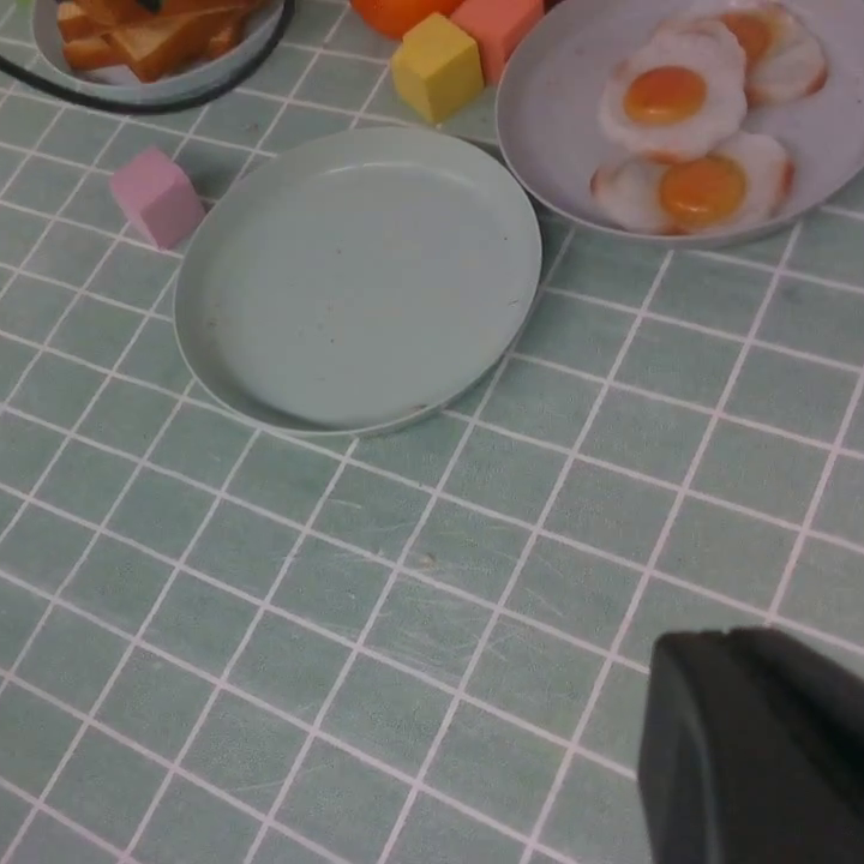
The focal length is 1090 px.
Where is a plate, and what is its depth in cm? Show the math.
Pixel: (360, 262)
Endpoints: (176, 285), (538, 277)
Apparent size = √((538 − 176)² + (285 − 277)²) = 362 px
Real size ≈ 18.9 cm
Distance = focal length × real size ÷ apparent size = 1090 × 18.9 ÷ 362 = 56.9 cm
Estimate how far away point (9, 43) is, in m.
0.759
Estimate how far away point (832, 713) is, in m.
0.093
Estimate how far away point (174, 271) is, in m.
0.611
